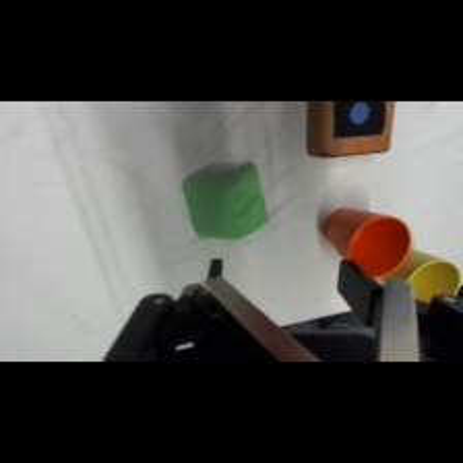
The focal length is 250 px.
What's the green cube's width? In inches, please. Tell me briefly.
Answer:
Approximately 3.6in.
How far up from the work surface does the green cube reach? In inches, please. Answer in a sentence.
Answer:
It's 1.8in tall.
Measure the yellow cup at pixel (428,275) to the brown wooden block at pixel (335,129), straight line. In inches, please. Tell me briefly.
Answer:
Roughly 10.9in.
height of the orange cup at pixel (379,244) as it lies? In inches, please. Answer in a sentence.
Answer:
It stands 2.8in high.
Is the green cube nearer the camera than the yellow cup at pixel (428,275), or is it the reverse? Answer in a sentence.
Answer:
The green cube is closest.
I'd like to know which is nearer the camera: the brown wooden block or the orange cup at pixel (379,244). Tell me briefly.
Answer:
the brown wooden block
